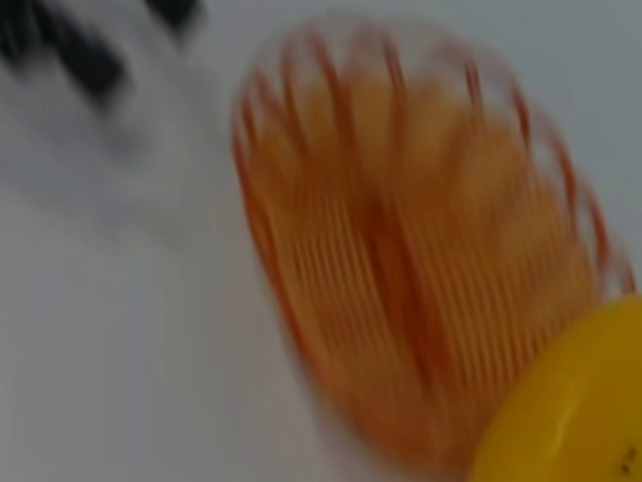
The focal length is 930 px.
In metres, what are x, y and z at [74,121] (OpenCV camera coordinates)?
(-0.100, -0.049, 0.384)

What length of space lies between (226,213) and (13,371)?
10.3 centimetres

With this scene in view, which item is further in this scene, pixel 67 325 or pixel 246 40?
pixel 246 40

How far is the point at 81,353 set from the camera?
31.9cm

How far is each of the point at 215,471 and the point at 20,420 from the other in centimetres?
6.4

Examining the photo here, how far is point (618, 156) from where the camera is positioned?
0.442 meters

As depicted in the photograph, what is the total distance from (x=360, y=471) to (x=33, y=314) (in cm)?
12.4

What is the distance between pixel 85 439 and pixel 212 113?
15.9 centimetres

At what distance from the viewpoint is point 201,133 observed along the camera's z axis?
0.394 metres

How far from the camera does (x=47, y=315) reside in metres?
0.325

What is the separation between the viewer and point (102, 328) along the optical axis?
0.327m

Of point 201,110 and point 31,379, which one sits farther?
point 201,110

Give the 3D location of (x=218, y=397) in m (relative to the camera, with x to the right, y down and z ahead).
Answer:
(-0.035, 0.054, 0.322)

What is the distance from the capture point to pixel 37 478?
29.1cm

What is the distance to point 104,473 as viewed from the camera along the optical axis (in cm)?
29.6

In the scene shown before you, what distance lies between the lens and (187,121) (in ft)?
1.301

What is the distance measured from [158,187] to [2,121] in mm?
68

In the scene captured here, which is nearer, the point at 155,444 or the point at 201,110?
the point at 155,444

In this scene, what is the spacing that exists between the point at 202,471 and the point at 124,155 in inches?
5.38

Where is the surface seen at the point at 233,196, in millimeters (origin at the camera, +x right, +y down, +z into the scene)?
(-35, -18, 379)

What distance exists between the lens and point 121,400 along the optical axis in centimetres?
31.2
